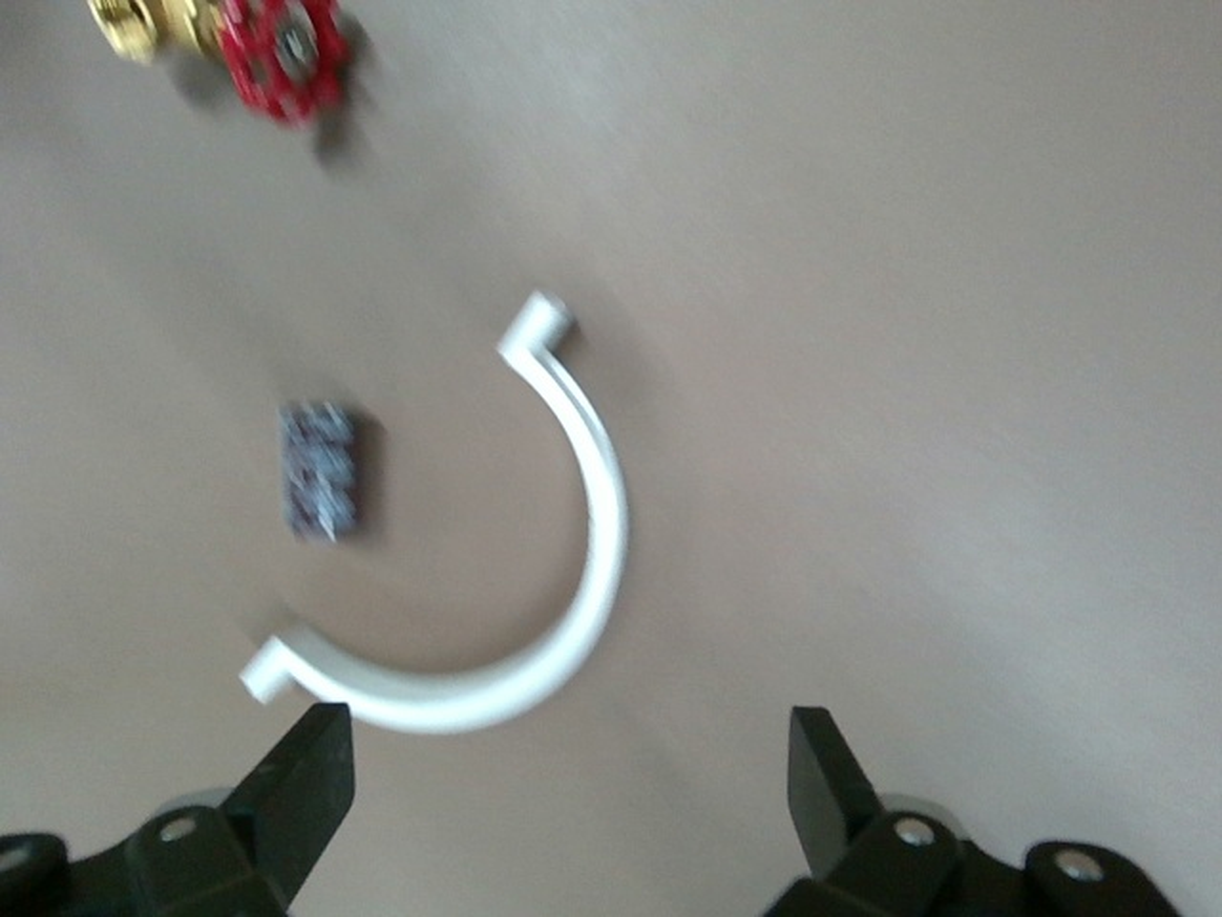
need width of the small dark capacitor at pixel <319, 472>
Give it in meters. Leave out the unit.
0.027

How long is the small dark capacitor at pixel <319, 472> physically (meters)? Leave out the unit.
0.051

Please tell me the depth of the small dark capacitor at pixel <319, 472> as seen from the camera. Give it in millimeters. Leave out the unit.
273

